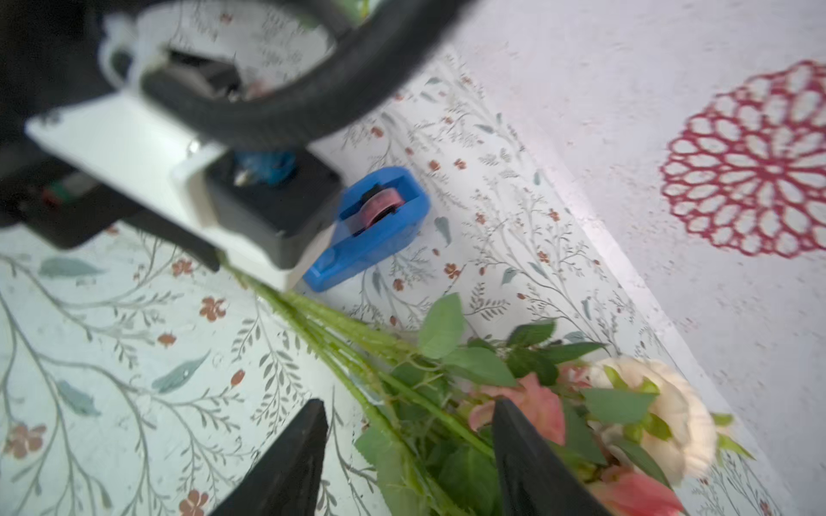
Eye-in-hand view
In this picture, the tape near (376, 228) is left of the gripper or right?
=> Left.
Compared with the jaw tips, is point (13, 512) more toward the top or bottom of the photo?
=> Bottom.
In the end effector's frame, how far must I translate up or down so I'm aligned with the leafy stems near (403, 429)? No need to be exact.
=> Down by 3 in.
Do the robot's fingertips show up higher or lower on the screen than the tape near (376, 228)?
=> Lower.
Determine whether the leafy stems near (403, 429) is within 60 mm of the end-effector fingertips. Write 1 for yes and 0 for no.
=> 0
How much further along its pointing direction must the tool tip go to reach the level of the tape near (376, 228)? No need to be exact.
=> About 6 in.
